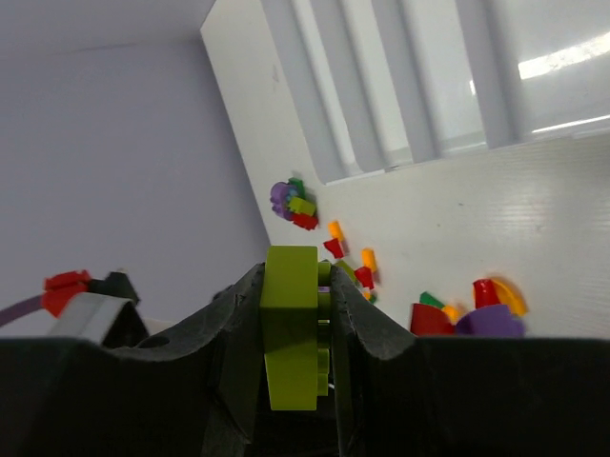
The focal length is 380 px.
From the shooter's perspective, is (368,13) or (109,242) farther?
(109,242)

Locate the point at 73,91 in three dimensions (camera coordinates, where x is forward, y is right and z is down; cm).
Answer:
(70.0, -45.1, -25.5)

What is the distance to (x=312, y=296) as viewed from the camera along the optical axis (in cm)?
12.4

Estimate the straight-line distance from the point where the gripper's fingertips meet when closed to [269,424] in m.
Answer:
0.071

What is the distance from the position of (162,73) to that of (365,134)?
553 mm

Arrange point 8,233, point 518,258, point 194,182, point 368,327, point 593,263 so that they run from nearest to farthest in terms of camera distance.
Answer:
point 368,327, point 593,263, point 518,258, point 8,233, point 194,182

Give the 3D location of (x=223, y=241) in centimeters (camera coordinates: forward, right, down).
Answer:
(84.1, -19.9, 3.3)

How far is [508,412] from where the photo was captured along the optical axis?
0.098 ft

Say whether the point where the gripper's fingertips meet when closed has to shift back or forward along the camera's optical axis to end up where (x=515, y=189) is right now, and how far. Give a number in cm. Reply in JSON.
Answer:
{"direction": "forward", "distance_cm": 16.8}

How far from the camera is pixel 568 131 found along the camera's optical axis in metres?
0.263

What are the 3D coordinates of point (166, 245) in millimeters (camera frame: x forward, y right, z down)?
(784, -307, 39)

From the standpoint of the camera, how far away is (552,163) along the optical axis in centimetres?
28.4

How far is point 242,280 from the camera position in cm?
12.3

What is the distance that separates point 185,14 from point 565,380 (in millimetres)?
806

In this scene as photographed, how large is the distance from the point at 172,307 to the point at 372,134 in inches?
23.03

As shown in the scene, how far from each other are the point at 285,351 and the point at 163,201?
72.1 centimetres

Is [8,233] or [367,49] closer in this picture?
[367,49]

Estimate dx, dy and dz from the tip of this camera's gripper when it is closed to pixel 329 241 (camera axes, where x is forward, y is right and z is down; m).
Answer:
(0.429, 0.031, 0.004)

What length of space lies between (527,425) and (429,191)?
15.35 inches

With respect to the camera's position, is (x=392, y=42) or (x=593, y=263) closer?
(x=593, y=263)

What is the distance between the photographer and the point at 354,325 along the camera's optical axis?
0.086m

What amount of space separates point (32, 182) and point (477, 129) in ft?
2.423

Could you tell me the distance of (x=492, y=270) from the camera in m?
0.367

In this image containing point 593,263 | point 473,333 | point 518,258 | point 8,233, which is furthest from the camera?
point 8,233

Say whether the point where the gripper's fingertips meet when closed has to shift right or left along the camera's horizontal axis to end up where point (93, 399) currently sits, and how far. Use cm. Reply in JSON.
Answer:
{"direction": "left", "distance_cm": 1.6}

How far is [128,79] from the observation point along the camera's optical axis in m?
0.743

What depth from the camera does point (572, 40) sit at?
0.243 m
